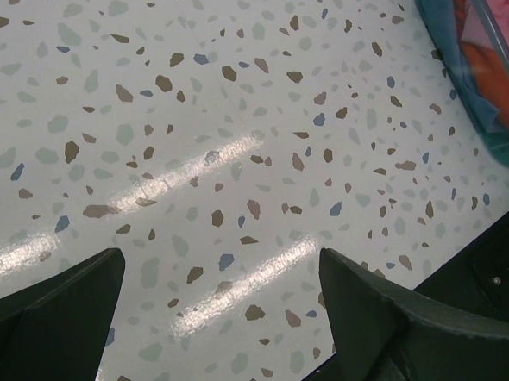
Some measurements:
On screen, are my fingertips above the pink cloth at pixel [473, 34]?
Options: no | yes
no
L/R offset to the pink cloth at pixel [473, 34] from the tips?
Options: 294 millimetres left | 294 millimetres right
294 millimetres right
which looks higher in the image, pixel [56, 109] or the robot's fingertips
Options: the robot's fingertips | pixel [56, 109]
pixel [56, 109]
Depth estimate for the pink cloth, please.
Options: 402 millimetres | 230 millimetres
402 millimetres
